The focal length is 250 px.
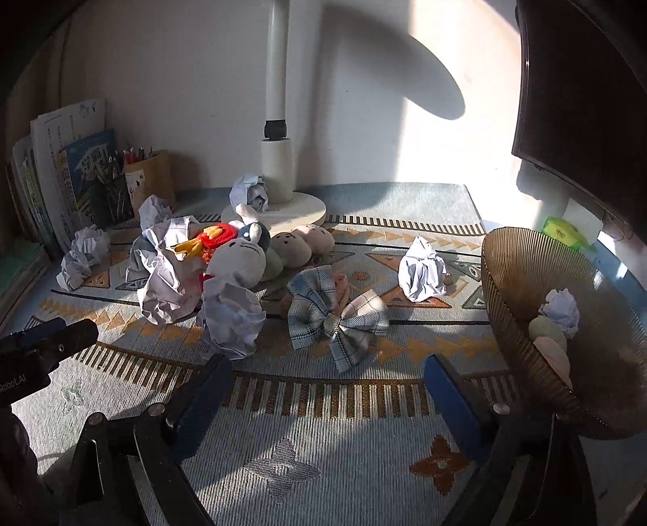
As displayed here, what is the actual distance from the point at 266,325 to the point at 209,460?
122 mm

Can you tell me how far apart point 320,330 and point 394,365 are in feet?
0.213

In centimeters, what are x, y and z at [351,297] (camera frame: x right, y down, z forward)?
(2.4, 1.2, 24.2)

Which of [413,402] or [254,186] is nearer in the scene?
[413,402]

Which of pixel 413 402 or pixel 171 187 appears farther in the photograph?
pixel 171 187

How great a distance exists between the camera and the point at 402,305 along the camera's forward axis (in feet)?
0.778

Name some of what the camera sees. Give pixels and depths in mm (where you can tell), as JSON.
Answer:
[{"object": "soft plaid fabric bow", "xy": [335, 319], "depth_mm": 181}, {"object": "basket", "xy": [521, 266]}, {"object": "woven patterned cloth mat", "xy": [364, 404], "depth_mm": 157}]

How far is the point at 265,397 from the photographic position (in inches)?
6.20

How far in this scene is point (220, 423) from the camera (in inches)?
5.44

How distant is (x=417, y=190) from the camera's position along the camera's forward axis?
1.380ft

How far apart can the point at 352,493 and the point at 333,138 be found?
18.32 inches

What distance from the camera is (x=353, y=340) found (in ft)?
0.600

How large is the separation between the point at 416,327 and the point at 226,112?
18.02 inches

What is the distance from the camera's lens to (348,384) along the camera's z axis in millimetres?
168

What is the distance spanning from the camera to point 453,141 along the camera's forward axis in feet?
1.181

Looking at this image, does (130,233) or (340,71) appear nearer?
(340,71)

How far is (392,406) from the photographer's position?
156 millimetres

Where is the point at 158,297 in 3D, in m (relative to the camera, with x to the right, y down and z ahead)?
(-0.139, 0.011, 0.173)
